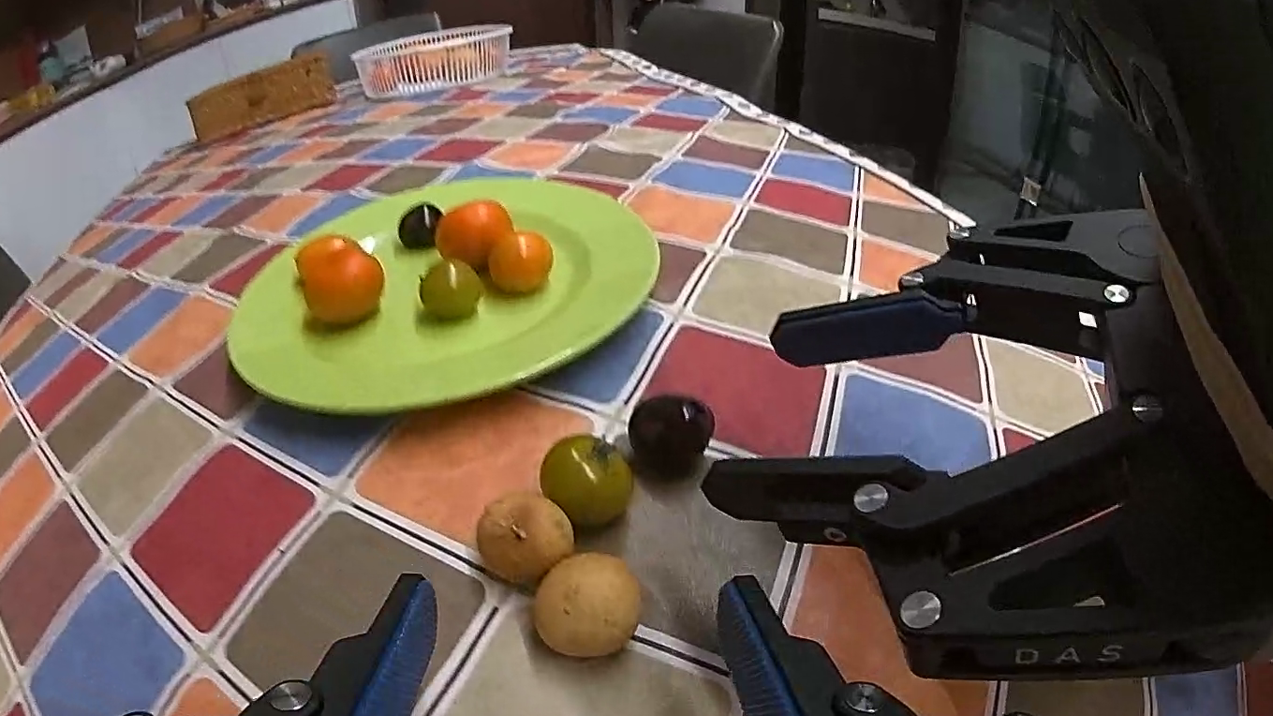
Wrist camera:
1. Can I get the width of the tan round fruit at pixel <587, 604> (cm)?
2.8
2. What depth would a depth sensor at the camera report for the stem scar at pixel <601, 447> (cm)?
17.3
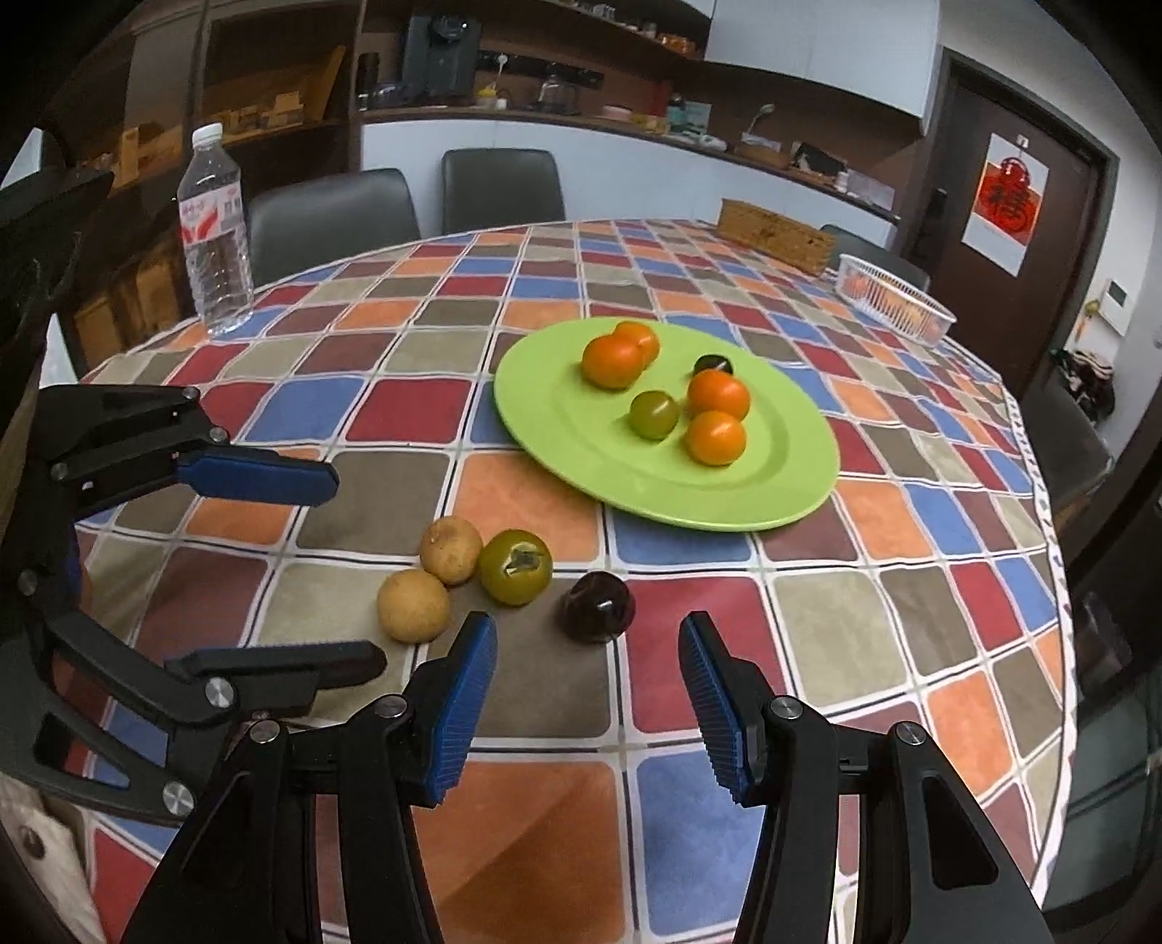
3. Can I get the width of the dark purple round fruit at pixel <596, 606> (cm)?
3.0
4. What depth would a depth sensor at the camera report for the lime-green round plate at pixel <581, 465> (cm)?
21.1
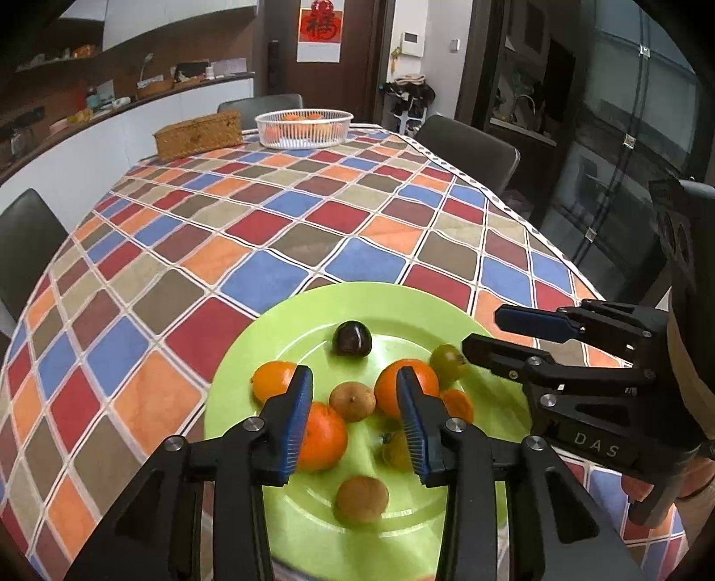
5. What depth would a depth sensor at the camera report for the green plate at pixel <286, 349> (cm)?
19.0
